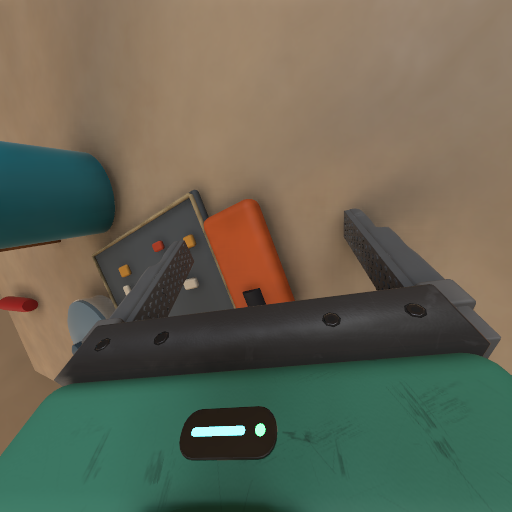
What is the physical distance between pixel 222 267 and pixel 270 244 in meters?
0.048

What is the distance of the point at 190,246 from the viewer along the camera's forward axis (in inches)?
8.13

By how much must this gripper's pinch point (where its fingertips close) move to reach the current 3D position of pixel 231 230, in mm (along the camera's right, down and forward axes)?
(-24, -8, 19)

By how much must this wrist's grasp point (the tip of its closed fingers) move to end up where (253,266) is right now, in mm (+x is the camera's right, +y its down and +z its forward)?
(-6, 21, 18)

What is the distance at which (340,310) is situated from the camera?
59 mm

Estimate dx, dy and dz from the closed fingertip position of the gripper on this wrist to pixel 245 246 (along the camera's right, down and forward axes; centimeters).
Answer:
(-1.3, 0.5, 1.6)

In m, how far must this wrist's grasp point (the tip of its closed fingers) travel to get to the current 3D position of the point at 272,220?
0.028

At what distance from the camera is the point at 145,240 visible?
243mm

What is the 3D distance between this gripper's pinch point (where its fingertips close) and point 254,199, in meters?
0.042

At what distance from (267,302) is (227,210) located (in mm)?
81

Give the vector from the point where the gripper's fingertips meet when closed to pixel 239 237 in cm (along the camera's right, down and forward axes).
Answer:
(-1.8, -0.2, 1.7)

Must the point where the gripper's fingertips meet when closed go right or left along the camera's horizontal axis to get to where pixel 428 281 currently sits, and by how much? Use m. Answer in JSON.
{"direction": "right", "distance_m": 0.056}

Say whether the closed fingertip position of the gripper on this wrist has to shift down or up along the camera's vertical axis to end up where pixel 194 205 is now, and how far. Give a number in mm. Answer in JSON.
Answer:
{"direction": "up", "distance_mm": 33}

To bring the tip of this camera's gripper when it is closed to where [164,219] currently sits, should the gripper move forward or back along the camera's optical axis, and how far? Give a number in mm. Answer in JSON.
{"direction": "forward", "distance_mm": 68}

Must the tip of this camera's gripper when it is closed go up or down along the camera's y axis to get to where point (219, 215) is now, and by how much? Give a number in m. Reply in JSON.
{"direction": "up", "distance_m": 0.020}

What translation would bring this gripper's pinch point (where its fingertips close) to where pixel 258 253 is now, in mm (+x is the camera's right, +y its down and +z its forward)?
(-3, 11, 12)

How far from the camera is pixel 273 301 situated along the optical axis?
0.557 ft

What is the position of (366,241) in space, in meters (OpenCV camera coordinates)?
(0.055, -0.007, 0.107)

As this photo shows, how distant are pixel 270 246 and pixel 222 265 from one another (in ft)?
0.154

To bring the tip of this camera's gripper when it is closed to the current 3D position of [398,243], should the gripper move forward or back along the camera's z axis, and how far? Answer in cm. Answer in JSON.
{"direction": "back", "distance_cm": 5.4}
